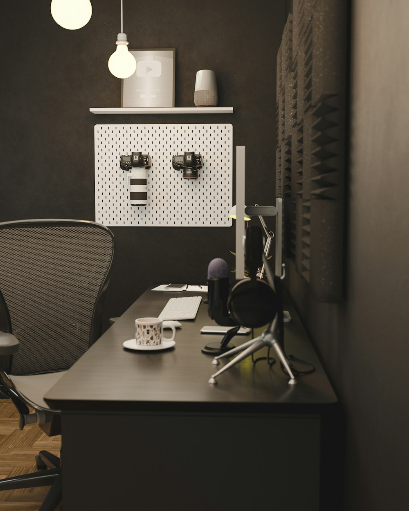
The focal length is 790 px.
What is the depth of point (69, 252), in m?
2.773
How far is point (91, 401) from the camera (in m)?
1.742
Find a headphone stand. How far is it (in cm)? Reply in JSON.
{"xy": [253, 348], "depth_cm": 187.5}
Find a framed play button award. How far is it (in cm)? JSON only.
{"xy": [150, 79], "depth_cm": 375.6}
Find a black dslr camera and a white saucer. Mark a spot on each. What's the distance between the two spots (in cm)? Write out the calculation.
Black dslr camera: pixel (136, 177), depth ~ 373.2 cm
White saucer: pixel (139, 348), depth ~ 209.2 cm
Gap across the image ~ 63.5 cm
Depth gap = 373.2 - 209.2 = 164.0 cm
Straight-line distance = sqrt(gap across the image**2 + depth gap**2) = sqrt(63.5**2 + 164.0**2) = 175.9 cm
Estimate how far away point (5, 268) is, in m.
2.685
